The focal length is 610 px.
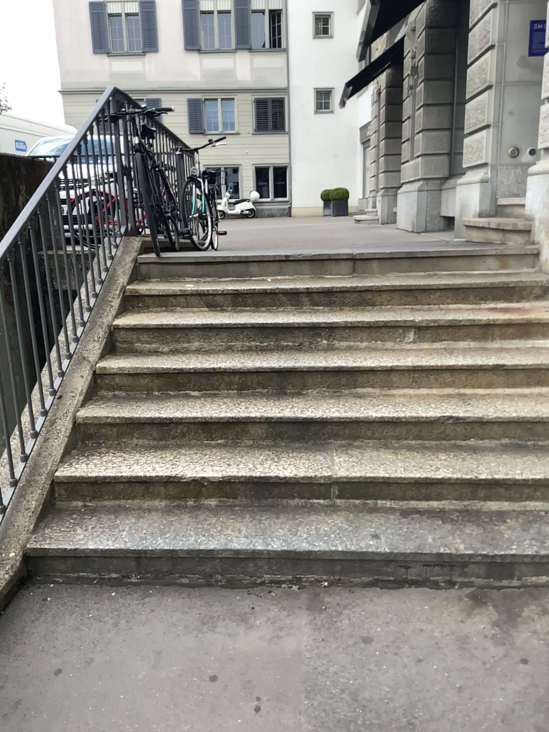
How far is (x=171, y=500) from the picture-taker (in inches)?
111

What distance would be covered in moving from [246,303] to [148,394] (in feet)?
3.23

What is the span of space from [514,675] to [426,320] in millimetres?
2102

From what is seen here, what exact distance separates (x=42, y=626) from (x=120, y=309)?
7.10 ft

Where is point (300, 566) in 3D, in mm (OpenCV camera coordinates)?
(113, 874, 2547)

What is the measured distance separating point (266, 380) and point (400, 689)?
5.75 ft

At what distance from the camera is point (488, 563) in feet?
8.11

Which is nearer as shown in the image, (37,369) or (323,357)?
(37,369)

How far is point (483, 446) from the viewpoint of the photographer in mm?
2908

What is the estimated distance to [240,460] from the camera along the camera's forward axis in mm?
2918

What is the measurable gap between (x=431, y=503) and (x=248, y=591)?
35.2 inches

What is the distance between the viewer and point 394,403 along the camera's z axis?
313cm

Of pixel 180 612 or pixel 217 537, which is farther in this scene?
pixel 217 537

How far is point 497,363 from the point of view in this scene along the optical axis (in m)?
3.29

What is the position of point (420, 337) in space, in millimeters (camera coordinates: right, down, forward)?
(861, -120, 3553)

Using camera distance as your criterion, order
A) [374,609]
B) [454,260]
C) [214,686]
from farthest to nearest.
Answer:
[454,260]
[374,609]
[214,686]

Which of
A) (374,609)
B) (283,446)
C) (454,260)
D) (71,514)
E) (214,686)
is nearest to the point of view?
(214,686)

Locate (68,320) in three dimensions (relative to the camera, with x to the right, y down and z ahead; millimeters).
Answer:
(-1175, -216, 3484)

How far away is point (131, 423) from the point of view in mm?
3150

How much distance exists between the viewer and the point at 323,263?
162 inches

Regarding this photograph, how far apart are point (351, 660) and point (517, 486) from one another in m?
1.17

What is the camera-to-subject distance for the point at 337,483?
2.82 metres

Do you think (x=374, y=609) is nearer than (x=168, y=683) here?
No
